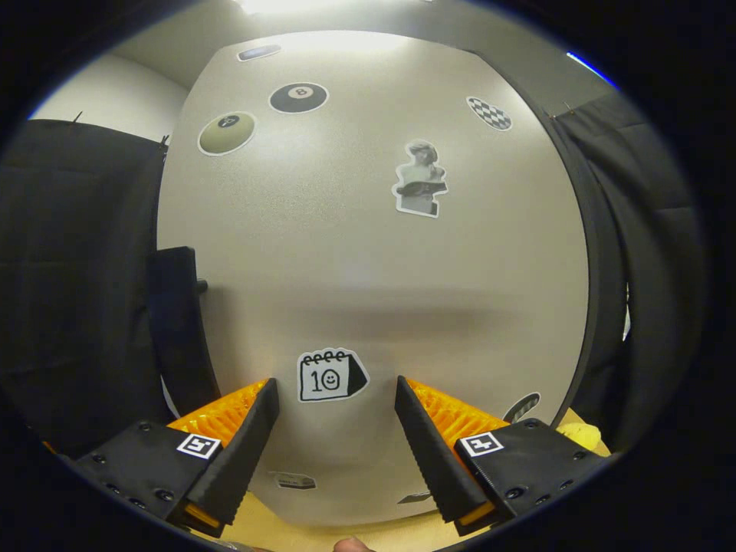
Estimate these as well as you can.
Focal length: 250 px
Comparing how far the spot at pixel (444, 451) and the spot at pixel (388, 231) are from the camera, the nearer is the spot at pixel (444, 451).
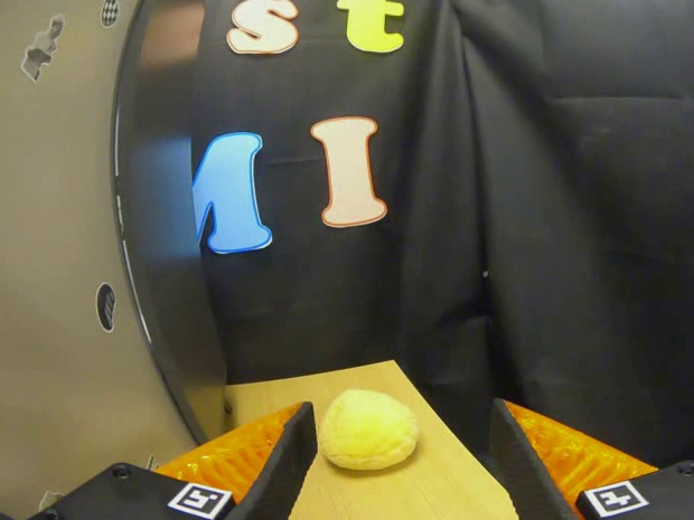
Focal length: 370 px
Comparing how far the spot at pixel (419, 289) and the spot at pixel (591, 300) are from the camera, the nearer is the spot at pixel (591, 300).
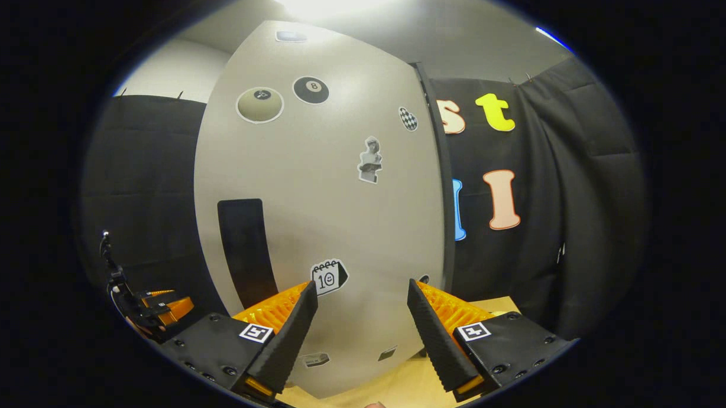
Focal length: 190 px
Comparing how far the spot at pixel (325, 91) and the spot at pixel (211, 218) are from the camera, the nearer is the spot at pixel (211, 218).
